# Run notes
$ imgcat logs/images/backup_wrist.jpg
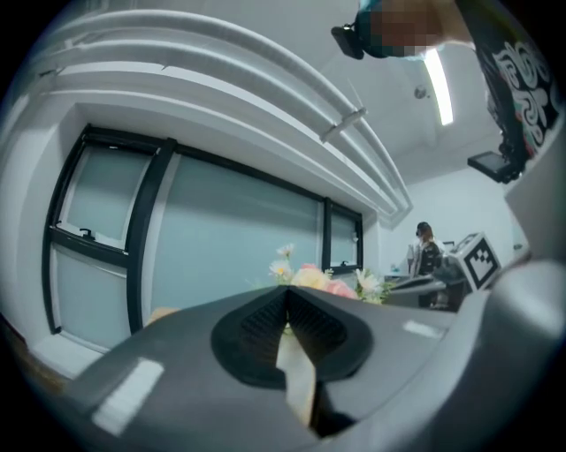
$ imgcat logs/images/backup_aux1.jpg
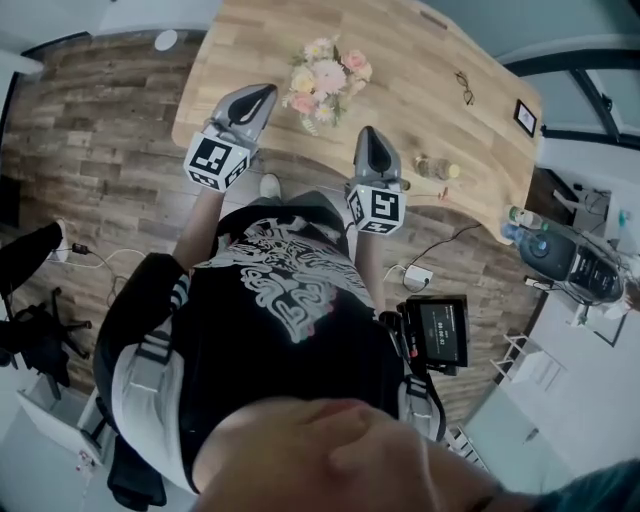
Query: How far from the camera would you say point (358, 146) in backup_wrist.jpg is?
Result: 1068 mm.
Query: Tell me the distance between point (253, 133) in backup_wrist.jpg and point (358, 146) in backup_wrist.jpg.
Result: 953 mm.
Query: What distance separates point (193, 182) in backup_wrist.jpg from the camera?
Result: 914 mm.
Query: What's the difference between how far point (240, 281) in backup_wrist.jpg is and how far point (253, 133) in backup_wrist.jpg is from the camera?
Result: 139 mm.
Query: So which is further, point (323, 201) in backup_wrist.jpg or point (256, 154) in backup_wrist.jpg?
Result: Point (323, 201) in backup_wrist.jpg.
